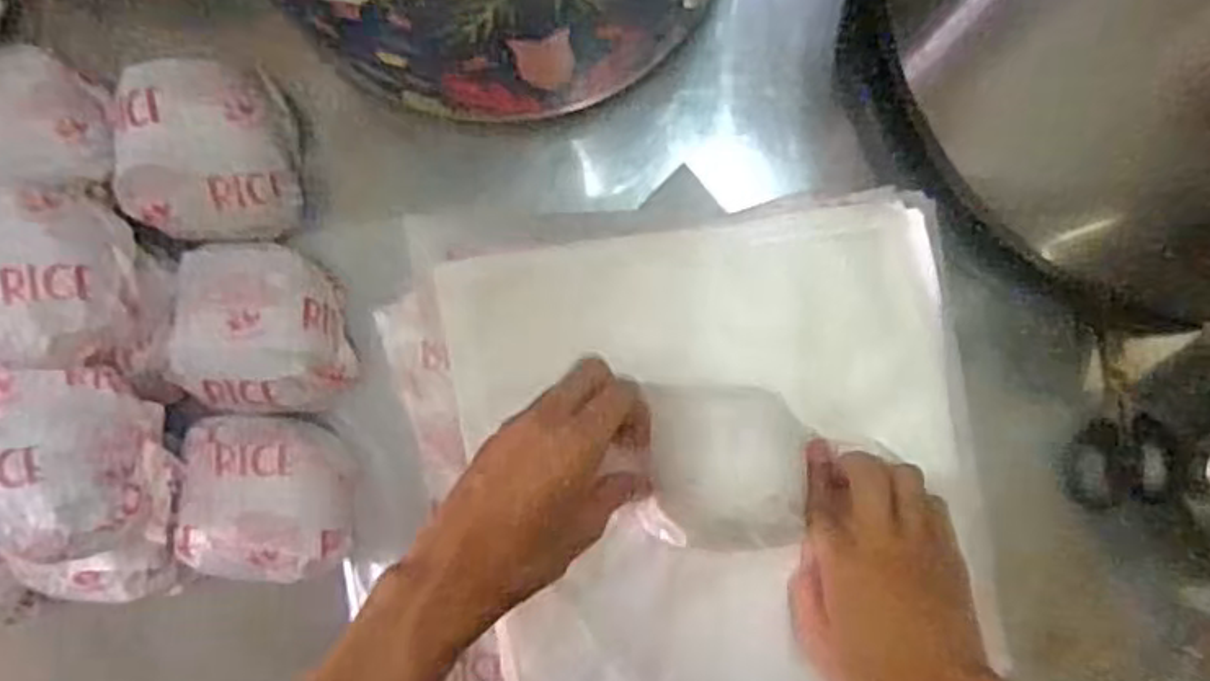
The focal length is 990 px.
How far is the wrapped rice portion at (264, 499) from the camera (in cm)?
50.0
